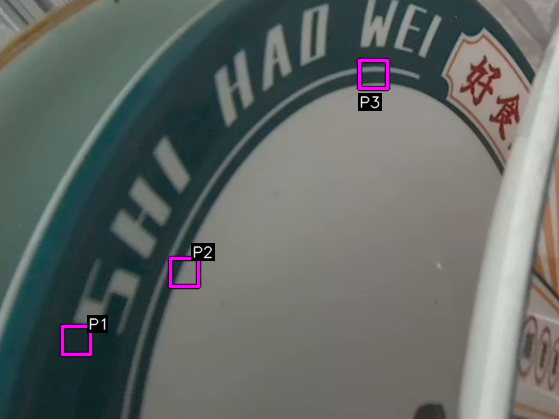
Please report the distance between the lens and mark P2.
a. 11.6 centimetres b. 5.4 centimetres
a.
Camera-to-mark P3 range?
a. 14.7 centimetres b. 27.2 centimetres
a.
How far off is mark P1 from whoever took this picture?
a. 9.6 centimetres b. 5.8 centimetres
a.
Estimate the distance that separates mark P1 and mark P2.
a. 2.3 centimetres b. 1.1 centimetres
a.
